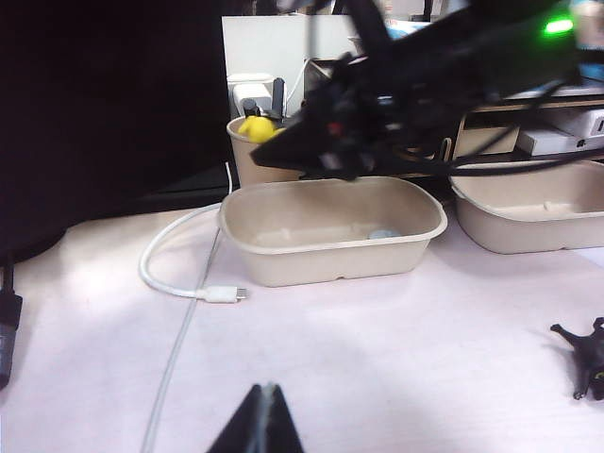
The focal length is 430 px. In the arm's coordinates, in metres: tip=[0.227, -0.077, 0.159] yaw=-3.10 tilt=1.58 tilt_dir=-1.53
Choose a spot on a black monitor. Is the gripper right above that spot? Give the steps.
Black monitor: at (114, 103)
Going straight down, the gripper lands: below the image
Error right in the image ≈ -0.138 m
Error up in the image ≈ 0.260 m
Image right, in the arm's axes = (cos(yaw), sin(yaw)) = (cos(-3.10), sin(-3.10)) = (-0.999, -0.042)
Image up, in the arm's axes = (-sin(yaw), cos(yaw)) = (0.042, -0.999)
Move = error right × image right + error up × image up = -0.138 × (-0.999, -0.042) + 0.260 × (0.042, -0.999) = (0.149, -0.254) m
Target = tip + move = (0.227, -0.077) + (0.149, -0.254) = (0.376, -0.331) m
Distance to move = √(0.149² + (-0.254)²) = 0.294 m
Lined up (within 0.02 m)? 0.294 ≥ 0.02, so no
